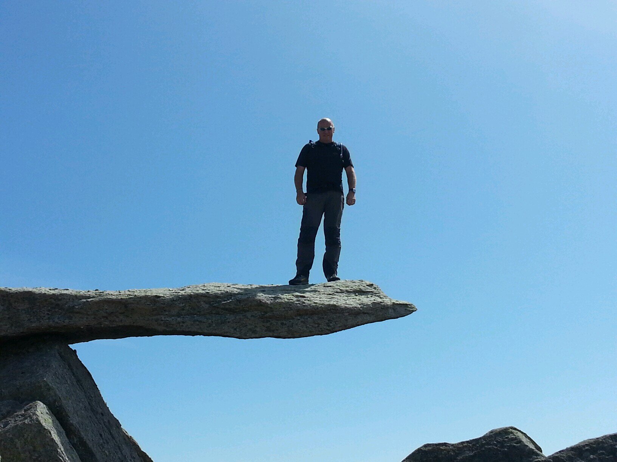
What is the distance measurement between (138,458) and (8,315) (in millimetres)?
3463

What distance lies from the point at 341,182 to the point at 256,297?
315 cm

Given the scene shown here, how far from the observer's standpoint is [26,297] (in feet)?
33.2

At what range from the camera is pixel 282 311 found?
10555mm

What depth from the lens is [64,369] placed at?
1026 centimetres

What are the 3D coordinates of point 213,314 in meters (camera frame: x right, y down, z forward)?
(-1.63, 1.43, 10.59)

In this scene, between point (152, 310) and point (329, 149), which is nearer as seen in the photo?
point (152, 310)

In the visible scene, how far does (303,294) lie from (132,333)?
10.3ft

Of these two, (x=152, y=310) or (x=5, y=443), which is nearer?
(x=5, y=443)

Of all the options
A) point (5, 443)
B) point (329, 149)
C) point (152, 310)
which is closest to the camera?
point (5, 443)

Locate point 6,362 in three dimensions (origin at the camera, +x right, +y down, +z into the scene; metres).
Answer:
(-4.98, 2.18, 10.18)

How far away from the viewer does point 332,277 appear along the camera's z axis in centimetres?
1194

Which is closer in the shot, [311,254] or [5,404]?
[5,404]

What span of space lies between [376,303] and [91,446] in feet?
17.0

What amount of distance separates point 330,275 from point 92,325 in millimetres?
4447

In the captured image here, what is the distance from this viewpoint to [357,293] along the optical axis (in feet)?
36.8

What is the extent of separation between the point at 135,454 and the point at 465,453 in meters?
6.11

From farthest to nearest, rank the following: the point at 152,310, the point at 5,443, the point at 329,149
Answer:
the point at 329,149, the point at 152,310, the point at 5,443

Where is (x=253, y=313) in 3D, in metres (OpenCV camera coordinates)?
(-0.95, 1.41, 10.59)

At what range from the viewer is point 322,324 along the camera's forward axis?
10641 mm

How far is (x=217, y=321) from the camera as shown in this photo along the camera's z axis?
10.5 meters

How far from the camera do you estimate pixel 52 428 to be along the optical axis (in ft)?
28.6

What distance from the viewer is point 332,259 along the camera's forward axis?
1208 centimetres
